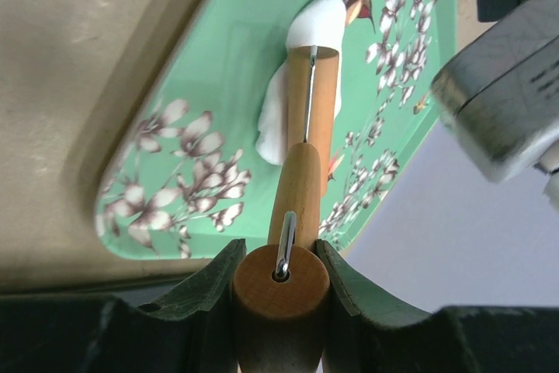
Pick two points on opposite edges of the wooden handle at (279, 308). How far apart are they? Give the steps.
Actual size ≈ 2.5 cm
Edge pixels: (234, 308), (327, 308)
Size in pixels = 327 − 234 = 93 px
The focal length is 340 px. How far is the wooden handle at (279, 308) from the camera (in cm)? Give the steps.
Depth = focal length × actual size / size in pixels = 340 × 2.5 / 93 = 9.1 cm
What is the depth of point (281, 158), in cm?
25.6
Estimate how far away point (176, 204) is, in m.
0.22
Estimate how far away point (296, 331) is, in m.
0.09
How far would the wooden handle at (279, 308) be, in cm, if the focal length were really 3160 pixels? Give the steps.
Depth = focal length × actual size / size in pixels = 3160 × 2.5 / 93 = 84.9 cm
